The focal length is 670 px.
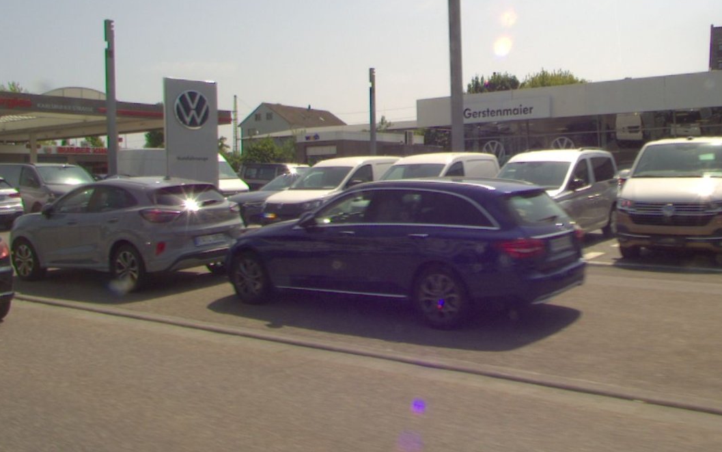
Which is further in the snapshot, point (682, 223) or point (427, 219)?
point (682, 223)

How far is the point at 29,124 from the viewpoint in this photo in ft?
170

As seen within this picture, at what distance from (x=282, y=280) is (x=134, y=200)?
3.11 meters

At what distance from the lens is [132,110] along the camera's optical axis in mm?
42718

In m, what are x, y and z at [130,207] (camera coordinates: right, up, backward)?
(-3.24, 0.27, -10.15)

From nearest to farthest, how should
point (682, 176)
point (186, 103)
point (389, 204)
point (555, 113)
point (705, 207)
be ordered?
point (389, 204) → point (705, 207) → point (682, 176) → point (186, 103) → point (555, 113)

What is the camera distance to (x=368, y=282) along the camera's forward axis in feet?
24.1

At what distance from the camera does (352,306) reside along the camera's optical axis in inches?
322

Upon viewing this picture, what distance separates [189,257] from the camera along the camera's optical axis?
9828 millimetres

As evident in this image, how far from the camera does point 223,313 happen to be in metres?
8.32

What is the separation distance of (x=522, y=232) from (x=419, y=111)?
894 inches

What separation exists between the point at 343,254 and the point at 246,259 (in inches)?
63.8

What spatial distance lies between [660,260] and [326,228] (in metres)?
5.73

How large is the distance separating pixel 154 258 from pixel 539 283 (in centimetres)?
556

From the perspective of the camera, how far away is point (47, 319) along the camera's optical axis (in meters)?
8.57

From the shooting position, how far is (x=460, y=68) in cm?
1780

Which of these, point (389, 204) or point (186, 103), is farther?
point (186, 103)

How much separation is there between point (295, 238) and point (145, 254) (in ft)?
8.78

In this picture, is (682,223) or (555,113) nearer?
(682,223)

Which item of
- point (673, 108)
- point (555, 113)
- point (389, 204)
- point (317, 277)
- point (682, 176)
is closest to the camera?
point (389, 204)

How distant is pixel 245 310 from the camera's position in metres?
8.42

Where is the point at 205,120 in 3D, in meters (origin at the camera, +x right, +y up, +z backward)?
(-3.82, 2.55, -17.35)

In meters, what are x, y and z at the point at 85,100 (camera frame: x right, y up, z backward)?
(-15.48, 6.93, -40.56)
